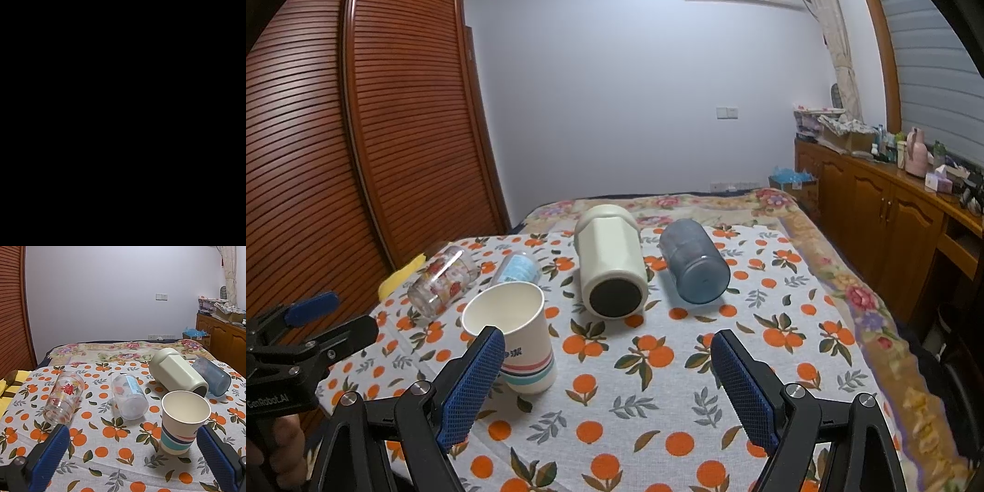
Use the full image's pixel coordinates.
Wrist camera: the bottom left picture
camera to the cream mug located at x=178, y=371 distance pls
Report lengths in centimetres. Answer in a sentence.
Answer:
The distance from the camera to the cream mug located at x=178, y=371 is 32.5 cm.
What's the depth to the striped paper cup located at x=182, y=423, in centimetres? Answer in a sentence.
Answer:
Relative to the camera, the striped paper cup located at x=182, y=423 sits at a depth of 17.9 cm.
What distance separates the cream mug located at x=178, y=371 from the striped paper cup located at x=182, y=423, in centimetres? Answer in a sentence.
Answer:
In the real scene, the cream mug located at x=178, y=371 and the striped paper cup located at x=182, y=423 are separated by 16.4 cm, point to point.
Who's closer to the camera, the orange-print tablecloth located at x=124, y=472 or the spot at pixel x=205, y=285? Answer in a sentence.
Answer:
Comparing the orange-print tablecloth located at x=124, y=472 with the spot at pixel x=205, y=285, the nearer to the camera is the orange-print tablecloth located at x=124, y=472.
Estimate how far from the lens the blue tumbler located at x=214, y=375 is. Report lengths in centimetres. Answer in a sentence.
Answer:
The blue tumbler located at x=214, y=375 lies at roughly 34.5 cm from the camera.
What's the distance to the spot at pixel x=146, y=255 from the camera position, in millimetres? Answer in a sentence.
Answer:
The spot at pixel x=146, y=255 appears at a camera distance of 1792 mm.
